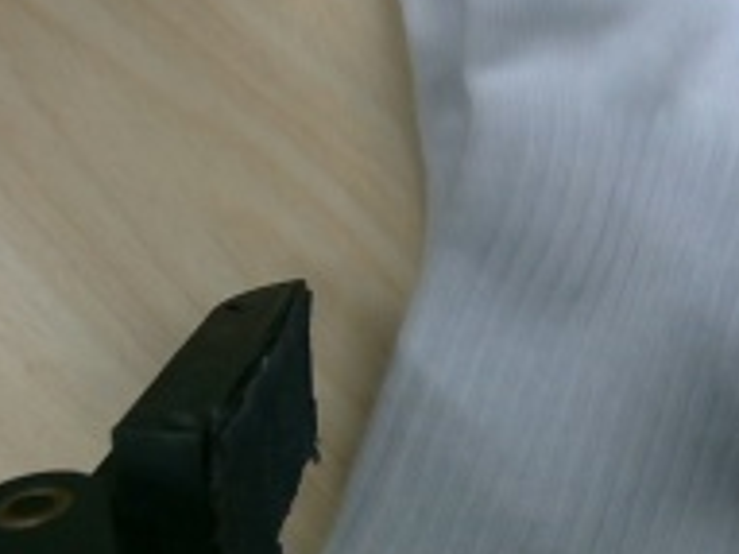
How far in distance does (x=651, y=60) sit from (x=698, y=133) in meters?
0.01

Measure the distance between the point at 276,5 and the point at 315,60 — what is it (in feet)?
0.03

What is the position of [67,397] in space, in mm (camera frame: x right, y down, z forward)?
(-41, 17, 122)

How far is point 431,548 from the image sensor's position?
0.12 m

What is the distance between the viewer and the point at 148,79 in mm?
127

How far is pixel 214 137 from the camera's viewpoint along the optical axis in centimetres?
12.5

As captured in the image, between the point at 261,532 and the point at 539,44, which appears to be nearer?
the point at 261,532

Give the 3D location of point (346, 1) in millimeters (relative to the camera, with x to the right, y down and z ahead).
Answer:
(-3, -41, 126)

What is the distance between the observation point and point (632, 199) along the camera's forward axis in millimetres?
121

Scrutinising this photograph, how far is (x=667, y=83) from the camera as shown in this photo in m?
0.12

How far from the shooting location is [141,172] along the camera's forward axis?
12.5 cm

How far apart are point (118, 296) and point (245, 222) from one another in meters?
0.02

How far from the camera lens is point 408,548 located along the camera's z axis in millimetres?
117

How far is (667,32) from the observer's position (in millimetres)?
123

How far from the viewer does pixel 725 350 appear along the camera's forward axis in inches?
4.62

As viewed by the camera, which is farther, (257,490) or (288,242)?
(288,242)

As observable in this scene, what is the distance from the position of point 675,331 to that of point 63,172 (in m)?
0.09

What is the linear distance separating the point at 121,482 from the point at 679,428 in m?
0.08

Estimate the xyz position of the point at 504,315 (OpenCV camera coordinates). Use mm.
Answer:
(20, 6, 120)

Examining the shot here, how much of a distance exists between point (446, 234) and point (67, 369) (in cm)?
5.6

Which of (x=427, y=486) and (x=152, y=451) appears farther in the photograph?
(x=427, y=486)
